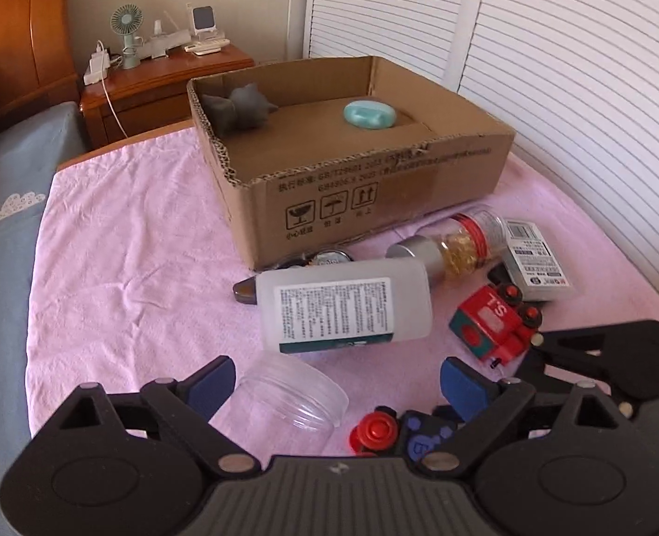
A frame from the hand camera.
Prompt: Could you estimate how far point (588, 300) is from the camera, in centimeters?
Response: 24.7 cm

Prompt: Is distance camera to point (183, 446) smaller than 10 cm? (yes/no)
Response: Yes

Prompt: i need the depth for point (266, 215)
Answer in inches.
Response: 8.1 in

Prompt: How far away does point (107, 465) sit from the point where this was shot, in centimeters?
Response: 5.1 cm

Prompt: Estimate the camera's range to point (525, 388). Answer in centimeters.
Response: 8.7 cm

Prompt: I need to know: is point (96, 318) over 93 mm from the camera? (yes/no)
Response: Yes

